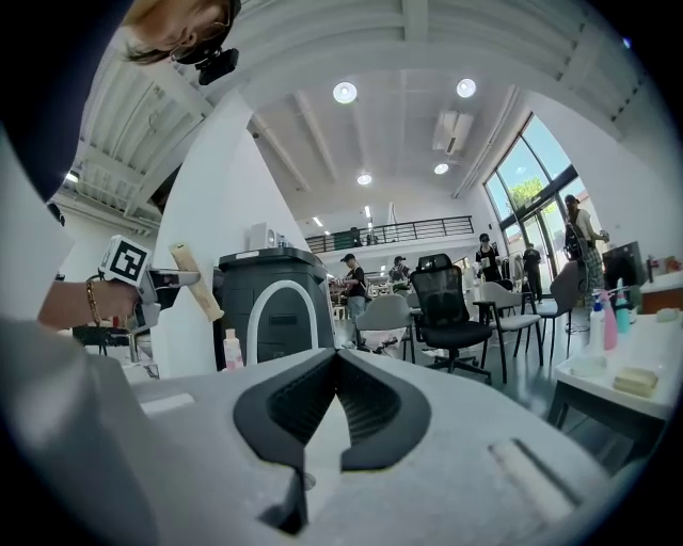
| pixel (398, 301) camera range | 118 cm |
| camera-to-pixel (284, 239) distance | 257 cm |
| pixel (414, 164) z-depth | 498 cm |
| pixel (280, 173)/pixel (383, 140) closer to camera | pixel (383, 140) |
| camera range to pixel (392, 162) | 506 cm |
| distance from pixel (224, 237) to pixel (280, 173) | 517 cm |
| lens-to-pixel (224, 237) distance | 162 cm |
